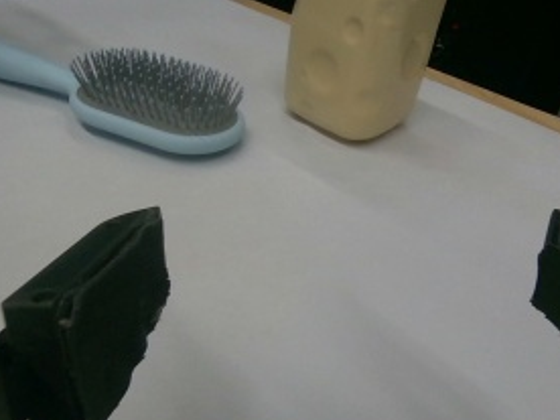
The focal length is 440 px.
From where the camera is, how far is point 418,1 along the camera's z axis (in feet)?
0.863

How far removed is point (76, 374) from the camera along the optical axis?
63mm

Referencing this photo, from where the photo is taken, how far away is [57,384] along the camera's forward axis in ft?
0.208

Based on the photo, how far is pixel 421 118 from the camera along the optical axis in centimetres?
36.7

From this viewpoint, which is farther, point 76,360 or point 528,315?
point 528,315

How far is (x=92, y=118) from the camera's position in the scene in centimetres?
27.9

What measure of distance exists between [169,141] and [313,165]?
0.302 feet

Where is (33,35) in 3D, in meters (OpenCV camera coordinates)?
(-0.229, -0.163, 0.421)

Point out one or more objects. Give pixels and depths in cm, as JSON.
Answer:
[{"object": "cup", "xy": [362, 45], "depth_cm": 27.2}]

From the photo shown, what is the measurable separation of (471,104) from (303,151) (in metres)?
0.204

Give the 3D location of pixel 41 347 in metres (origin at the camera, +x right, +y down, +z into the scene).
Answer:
(-0.033, 0.019, 0.062)

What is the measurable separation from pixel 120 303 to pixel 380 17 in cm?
24.4

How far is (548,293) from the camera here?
84mm

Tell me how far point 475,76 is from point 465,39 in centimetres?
14.9

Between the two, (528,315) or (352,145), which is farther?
(352,145)

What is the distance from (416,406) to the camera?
163mm

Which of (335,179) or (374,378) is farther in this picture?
(335,179)

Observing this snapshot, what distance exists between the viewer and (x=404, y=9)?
25.9cm
